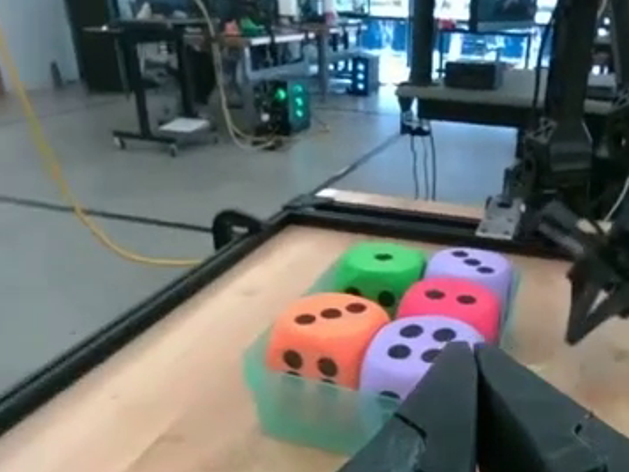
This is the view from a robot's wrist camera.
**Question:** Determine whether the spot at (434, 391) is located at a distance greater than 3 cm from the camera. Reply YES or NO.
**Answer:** YES

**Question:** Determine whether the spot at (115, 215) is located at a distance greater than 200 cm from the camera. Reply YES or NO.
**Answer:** YES

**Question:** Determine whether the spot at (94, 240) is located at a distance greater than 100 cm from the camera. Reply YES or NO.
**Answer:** YES

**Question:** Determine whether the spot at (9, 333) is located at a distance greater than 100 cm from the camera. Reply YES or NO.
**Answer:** YES

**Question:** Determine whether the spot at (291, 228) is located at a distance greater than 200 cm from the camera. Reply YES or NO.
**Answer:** NO

